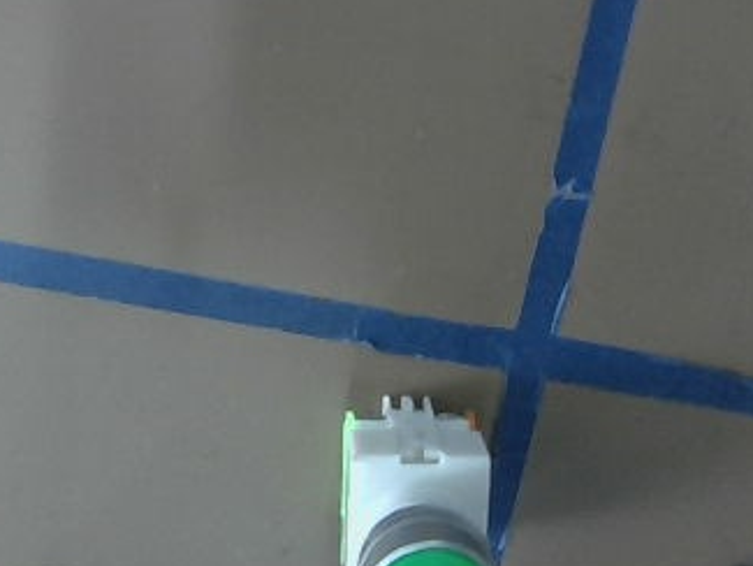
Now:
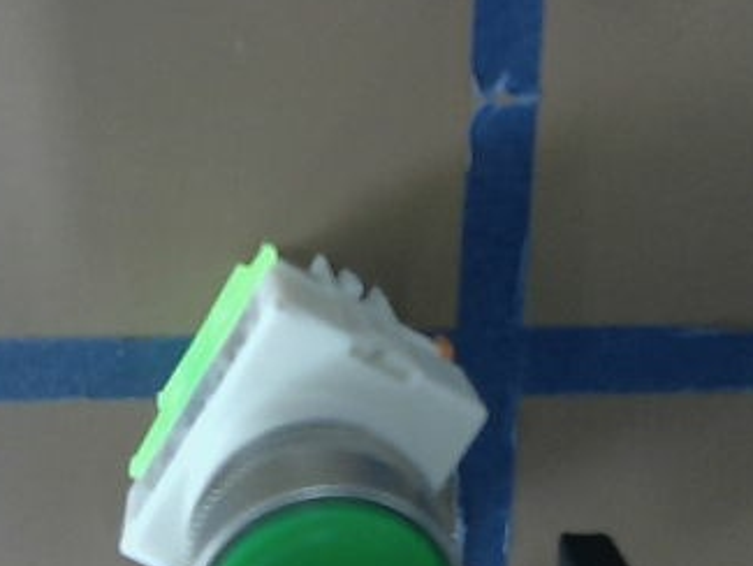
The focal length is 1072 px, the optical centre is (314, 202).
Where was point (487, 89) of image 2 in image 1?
[560, 186]
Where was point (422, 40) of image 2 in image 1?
[527, 151]
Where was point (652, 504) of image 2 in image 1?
[618, 467]
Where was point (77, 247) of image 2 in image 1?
[297, 236]
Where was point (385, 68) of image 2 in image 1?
[502, 163]
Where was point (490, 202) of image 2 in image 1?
[550, 255]
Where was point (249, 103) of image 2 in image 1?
[417, 169]
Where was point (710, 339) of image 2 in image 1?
[671, 367]
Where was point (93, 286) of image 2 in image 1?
[301, 262]
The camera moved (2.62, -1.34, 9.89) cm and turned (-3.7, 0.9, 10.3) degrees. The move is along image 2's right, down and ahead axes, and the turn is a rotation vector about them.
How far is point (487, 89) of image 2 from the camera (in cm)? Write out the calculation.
In image 1: (560, 186)
Lens distortion: small
Corrected for the turn = (560, 186) rotated by (3.7, -0.9, -10.3) degrees = (530, 75)
Shift in x = 530 − 487 = 43 px
Pixels from centre = 530 − 314 = 216 px
Depth = (focal length × move right − pixels from centre × move ahead) ÷ shift = (1072 × 2.62 − 216 × 9.89) ÷ 43 = (2808.64 − 2136.24) ÷ 43 = 672.4 ÷ 43 = 15.6 cm
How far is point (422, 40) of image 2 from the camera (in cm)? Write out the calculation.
In image 1: (527, 151)
Lens distortion: small
Corrected for the turn = (527, 151) rotated by (3.7, -0.9, -10.3) degrees = (492, 46)
Shift in x = 492 − 422 = 70 px
Pixels from centre = 492 − 314 = 178 px
Depth = (focal length × move right − pixels from centre × move ahead) ÷ shift = (1072 × 2.62 − 178 × 9.89) ÷ 70 = (2808.64 − 1760.42) ÷ 70 = 1048.22 ÷ 70 = 15.0 cm
